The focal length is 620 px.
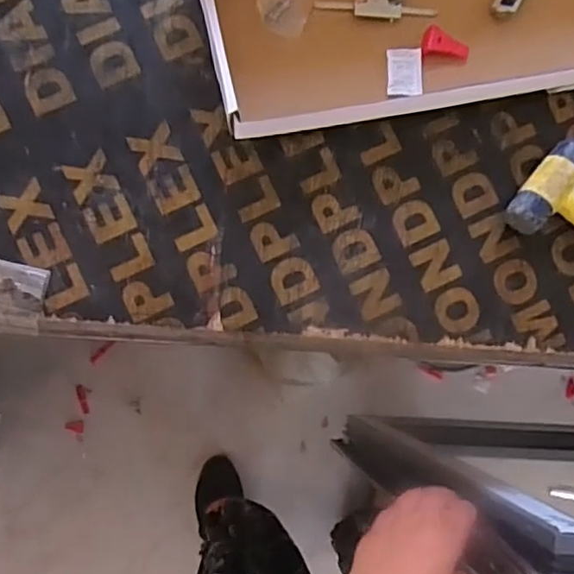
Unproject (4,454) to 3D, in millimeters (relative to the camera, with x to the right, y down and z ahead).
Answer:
(-560, 332, 1181)

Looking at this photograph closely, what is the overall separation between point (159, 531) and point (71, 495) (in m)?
0.187

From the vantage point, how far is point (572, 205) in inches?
19.26

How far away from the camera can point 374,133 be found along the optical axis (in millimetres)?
488

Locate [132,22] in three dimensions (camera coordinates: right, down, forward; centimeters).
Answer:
(-11.9, -20.2, 47.9)

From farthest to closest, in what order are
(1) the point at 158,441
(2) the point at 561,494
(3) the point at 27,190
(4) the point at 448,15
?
(1) the point at 158,441 > (2) the point at 561,494 > (4) the point at 448,15 > (3) the point at 27,190

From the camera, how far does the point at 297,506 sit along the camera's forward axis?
1.227 metres

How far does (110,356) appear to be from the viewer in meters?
1.232

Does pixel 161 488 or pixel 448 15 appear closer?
pixel 448 15

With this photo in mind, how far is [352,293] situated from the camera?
1.562ft

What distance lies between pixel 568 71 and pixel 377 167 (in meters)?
0.175

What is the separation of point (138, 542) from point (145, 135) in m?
0.959

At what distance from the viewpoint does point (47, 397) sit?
3.920 ft

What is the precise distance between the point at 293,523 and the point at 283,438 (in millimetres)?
170

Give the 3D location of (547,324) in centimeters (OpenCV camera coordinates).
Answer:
(20.4, 3.0, 49.4)

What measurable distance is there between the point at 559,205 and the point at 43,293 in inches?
15.47

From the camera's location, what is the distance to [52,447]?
117.8 cm

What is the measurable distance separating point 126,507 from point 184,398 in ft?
0.792

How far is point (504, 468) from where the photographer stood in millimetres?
1151

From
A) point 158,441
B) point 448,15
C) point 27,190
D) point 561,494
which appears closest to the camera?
point 27,190

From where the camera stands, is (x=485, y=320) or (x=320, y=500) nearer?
(x=485, y=320)

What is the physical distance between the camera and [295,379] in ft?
3.651

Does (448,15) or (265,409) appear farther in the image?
(265,409)
